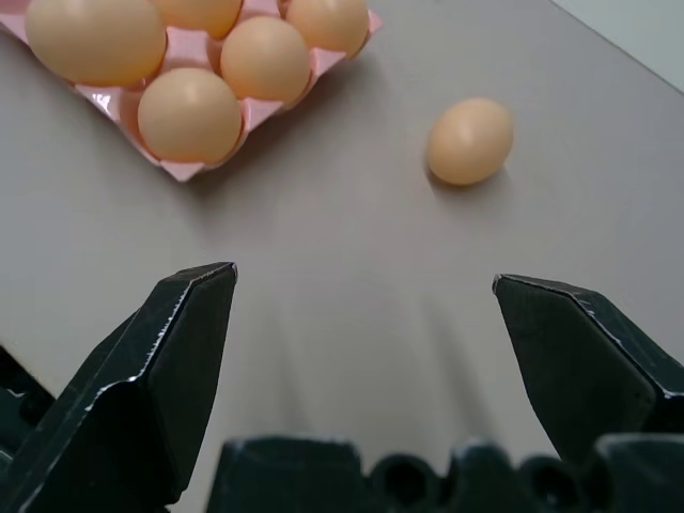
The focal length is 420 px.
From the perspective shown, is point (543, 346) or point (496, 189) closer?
point (543, 346)

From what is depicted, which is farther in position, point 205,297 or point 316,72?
point 316,72

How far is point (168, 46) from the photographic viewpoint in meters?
0.180

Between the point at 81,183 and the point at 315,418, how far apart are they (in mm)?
144

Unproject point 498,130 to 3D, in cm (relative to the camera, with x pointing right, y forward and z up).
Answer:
(7.7, 20.0, 5.9)

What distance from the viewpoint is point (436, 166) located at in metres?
0.210

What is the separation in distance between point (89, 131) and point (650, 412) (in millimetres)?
228

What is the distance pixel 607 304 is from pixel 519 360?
2.6 cm

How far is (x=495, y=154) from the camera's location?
19.9cm

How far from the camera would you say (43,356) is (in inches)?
6.20

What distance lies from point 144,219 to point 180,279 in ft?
0.403

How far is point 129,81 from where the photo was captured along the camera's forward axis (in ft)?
0.563

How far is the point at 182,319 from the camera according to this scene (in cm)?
6.7

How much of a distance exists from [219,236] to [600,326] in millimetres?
153

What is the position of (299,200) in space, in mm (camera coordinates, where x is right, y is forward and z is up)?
(-17, 199, 26)

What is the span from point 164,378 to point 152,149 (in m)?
0.136

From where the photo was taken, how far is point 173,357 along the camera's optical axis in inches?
2.50

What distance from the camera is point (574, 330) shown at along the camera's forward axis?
0.073 metres

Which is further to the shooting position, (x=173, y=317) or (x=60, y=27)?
(x=60, y=27)

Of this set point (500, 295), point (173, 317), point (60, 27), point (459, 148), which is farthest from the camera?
point (459, 148)

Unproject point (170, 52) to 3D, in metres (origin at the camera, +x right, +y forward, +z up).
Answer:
(-0.071, 0.179, 0.087)

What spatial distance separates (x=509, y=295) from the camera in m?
0.096

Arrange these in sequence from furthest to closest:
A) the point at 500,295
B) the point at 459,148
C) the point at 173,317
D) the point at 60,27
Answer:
the point at 459,148, the point at 60,27, the point at 500,295, the point at 173,317
